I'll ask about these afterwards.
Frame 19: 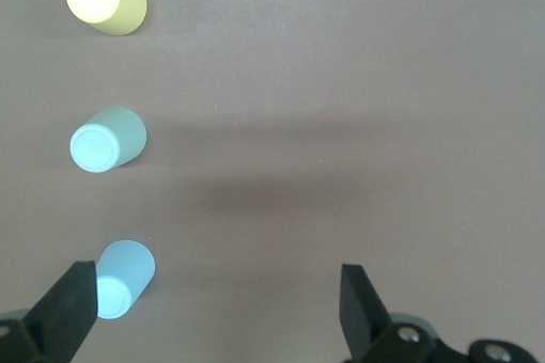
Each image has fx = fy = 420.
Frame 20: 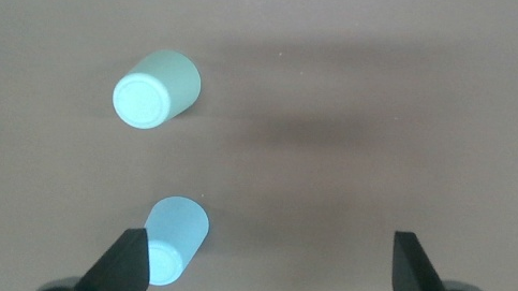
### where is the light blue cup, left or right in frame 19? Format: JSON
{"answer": "left"}

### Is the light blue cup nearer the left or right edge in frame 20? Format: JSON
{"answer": "left"}

